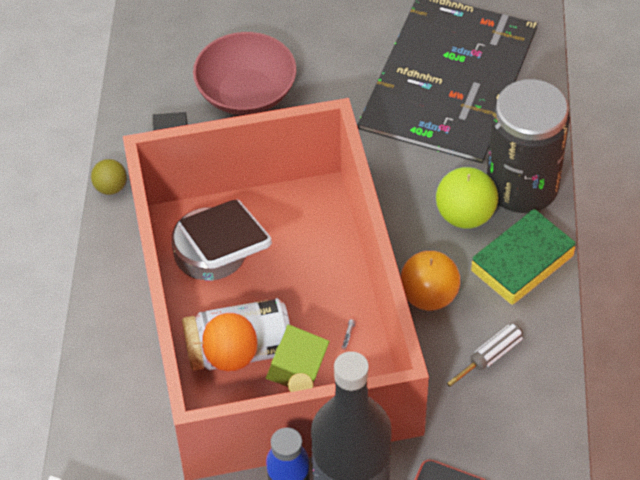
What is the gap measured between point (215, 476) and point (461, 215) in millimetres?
413

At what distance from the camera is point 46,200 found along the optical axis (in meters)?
2.771

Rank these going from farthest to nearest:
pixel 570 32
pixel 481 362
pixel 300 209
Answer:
1. pixel 570 32
2. pixel 300 209
3. pixel 481 362

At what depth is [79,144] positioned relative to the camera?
2.839m

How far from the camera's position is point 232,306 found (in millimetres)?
1906

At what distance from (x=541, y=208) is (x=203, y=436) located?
0.514 m

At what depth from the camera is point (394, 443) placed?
1.804 m

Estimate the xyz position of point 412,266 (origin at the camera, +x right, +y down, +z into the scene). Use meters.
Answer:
(0.102, 0.029, 1.869)

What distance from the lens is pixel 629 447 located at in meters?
2.485

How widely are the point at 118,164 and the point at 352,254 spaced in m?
0.296

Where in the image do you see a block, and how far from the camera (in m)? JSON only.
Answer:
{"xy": [297, 356], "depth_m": 1.765}

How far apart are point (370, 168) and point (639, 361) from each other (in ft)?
2.444

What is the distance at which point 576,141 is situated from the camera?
2.824m

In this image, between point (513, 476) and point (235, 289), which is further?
point (235, 289)

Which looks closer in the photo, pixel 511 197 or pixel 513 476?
pixel 513 476

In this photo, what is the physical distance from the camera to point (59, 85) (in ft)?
9.570

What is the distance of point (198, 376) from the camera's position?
1853 millimetres

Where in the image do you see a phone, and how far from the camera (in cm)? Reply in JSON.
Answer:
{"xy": [224, 233], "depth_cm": 185.1}

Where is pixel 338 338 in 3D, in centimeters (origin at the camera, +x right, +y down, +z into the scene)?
(2.1, 11.0, 187.9)
